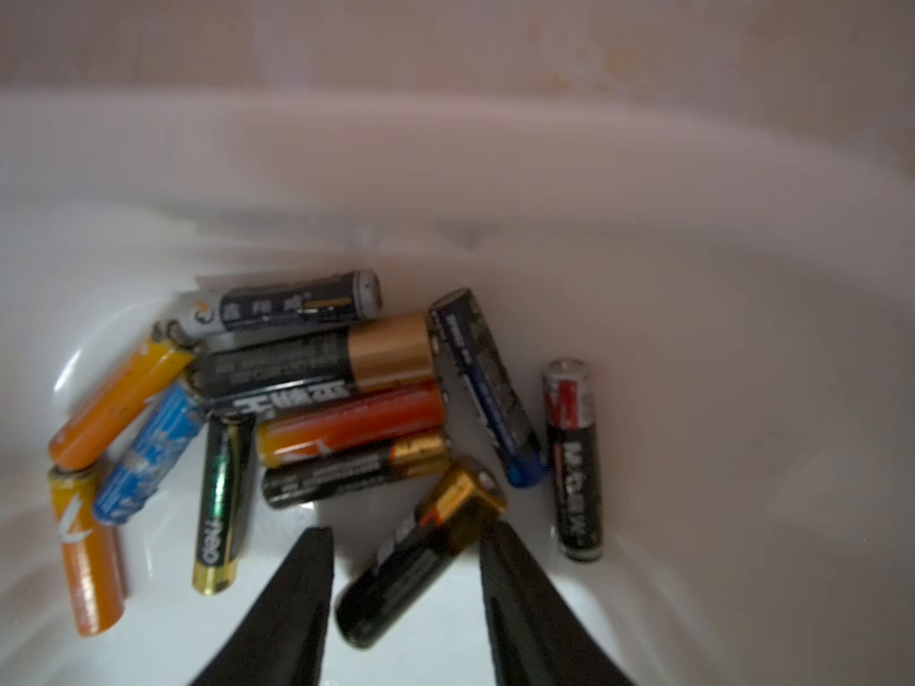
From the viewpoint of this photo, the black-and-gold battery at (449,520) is 9 centimetres away.
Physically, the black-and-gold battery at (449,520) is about 5 centimetres in length.
